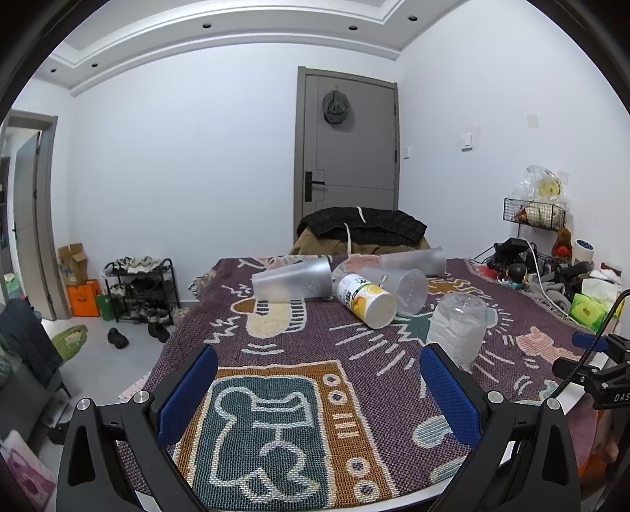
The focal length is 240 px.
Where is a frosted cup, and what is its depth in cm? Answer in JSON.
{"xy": [302, 279], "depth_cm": 46.3}
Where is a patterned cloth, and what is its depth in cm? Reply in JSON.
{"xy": [318, 411], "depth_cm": 22.0}
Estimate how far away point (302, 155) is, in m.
1.70
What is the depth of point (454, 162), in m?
1.19
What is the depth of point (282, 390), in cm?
24.6
